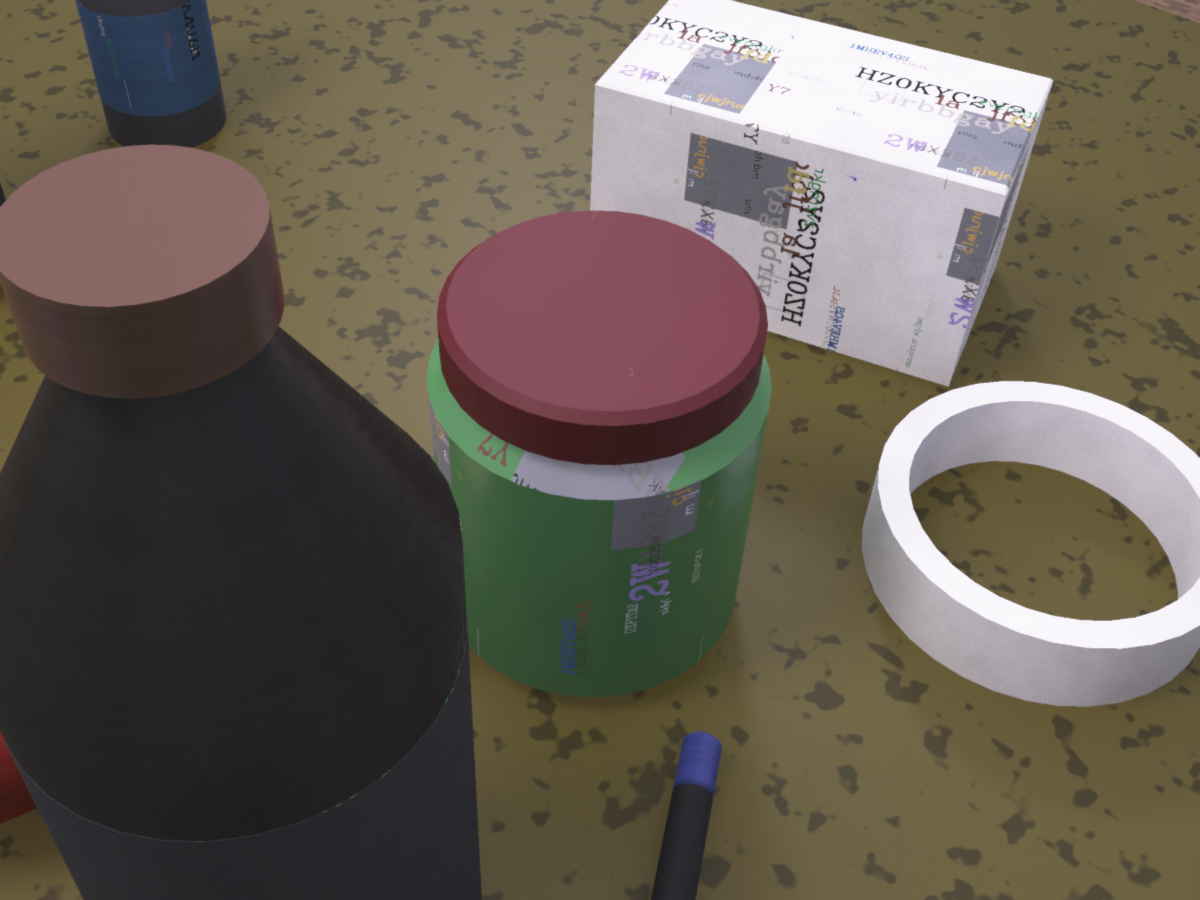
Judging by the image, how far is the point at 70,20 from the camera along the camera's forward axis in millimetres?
549

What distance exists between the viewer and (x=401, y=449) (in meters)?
0.189

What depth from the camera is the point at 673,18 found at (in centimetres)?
42.2

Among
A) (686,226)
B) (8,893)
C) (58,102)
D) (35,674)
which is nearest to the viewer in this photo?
(35,674)

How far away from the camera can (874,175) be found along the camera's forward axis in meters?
0.376

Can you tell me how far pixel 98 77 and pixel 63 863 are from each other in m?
0.287

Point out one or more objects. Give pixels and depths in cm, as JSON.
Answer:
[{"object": "bottle", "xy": [218, 566], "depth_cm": 16.1}]

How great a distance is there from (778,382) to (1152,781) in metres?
0.155

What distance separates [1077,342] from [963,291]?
0.065 meters

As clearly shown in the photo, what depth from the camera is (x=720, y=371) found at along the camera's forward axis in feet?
0.894

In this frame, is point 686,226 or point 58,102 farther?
point 58,102

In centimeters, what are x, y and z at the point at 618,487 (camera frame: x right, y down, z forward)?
(0.4, 0.8, 27.4)

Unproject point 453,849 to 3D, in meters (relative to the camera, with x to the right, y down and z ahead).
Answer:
(-0.024, 0.066, 0.225)

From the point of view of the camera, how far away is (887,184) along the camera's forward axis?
1.234 feet

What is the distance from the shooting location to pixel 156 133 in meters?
0.480

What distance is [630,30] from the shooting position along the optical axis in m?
0.560

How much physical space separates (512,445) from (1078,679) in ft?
0.499

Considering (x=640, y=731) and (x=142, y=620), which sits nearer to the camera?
(x=142, y=620)
